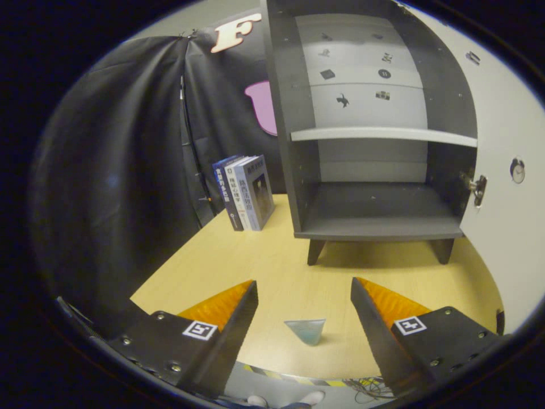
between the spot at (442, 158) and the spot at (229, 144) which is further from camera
It would be the spot at (229, 144).
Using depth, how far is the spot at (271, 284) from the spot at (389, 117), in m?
I get 0.592 meters.
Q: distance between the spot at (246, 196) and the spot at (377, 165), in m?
Straight line: 0.401 meters.
